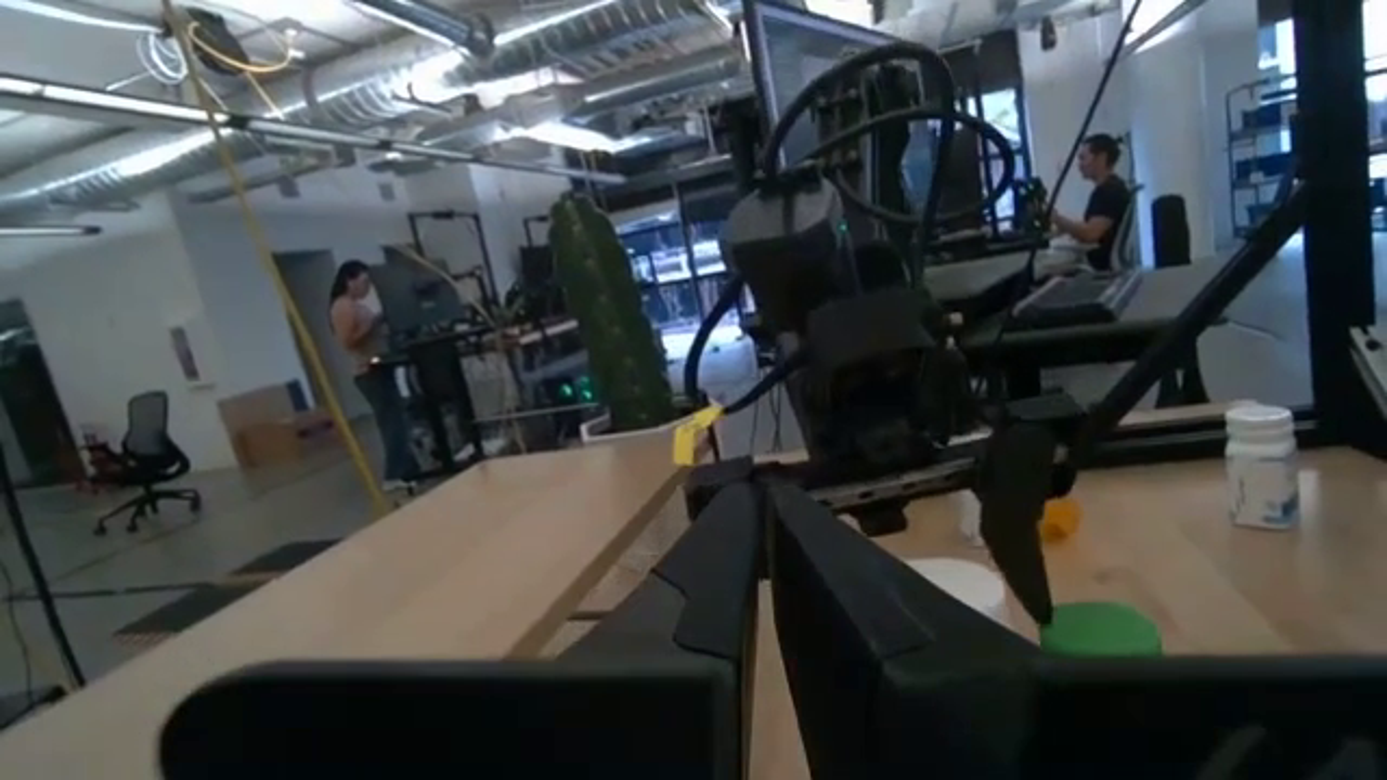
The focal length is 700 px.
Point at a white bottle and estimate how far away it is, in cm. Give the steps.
Position in the image: (1264, 469)
Endpoints: (1258, 405), (1265, 528)
Apparent span = √((1265 - 1258)² + (528 - 405)²) = 123 px
Real span ≈ 9.0 cm
Distance from the camera = focal length × real span / apparent span = 700 × 9.0 / 123 = 51.2 cm
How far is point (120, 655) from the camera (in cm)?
237.7
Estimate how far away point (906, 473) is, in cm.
31.7
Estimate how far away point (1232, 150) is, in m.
3.913
